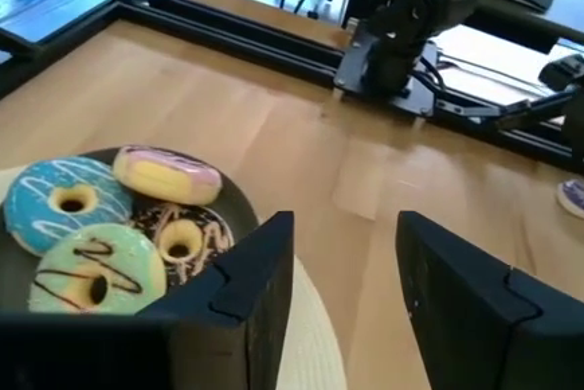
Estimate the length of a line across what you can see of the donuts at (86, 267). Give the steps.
True span ≈ 7.9 cm
Edge pixels: (38, 267), (165, 269)
Span in the image = √((165 - 38)² + (269 - 267)²) = 127 px
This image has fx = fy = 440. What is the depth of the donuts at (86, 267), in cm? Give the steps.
Depth = focal length × true span / span in the image = 440 × 7.9 / 127 = 27.4 cm
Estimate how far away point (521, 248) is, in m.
0.424
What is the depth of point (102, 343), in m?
0.034
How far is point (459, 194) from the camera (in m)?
0.462
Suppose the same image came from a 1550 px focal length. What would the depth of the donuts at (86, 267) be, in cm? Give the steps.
Depth = focal length × true span / span in the image = 1550 × 7.9 / 127 = 96.4 cm
